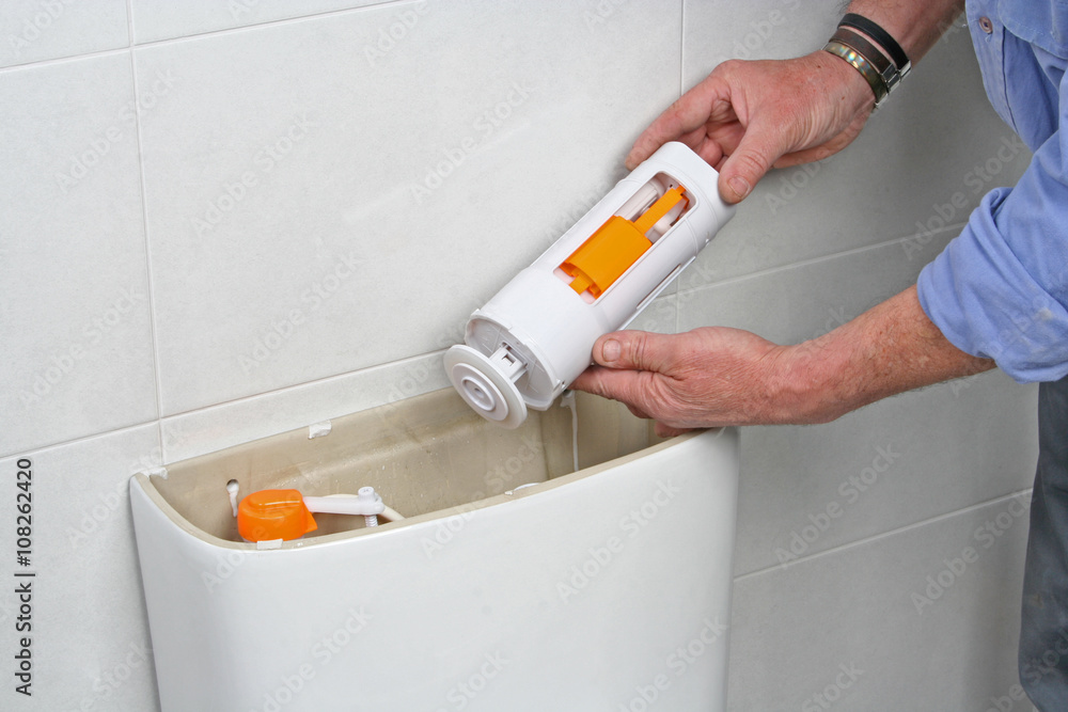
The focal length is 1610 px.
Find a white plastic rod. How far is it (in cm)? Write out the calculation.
Pixel: (351, 504)
Edges: (304, 502), (403, 517)
Apparent size = sqrt((403 - 304)^2 + (517 - 502)^2) = 100 px
Real size ≈ 7.3 cm
Distance from the camera = focal length * real size / apparent size = 1610 * 7.3 / 100 = 117.5 cm
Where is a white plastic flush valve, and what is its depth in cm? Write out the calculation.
Pixel: (586, 287)
Edges: (467, 400), (710, 168)
Apparent size = sqrt((710 - 467)^2 + (400 - 168)^2) = 336 px
Real size ≈ 24.5 cm
Distance from the camera = focal length * real size / apparent size = 1610 * 24.5 / 336 = 117.4 cm
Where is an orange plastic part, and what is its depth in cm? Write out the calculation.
Pixel: (615, 247)
Edges: (570, 286), (684, 188)
Apparent size = sqrt((684 - 570)^2 + (286 - 188)^2) = 150 px
Real size ≈ 10.9 cm
Distance from the camera = focal length * real size / apparent size = 1610 * 10.9 / 150 = 117.0 cm
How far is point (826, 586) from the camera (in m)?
1.56
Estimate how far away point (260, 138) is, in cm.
112.0
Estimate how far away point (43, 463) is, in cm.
113.6
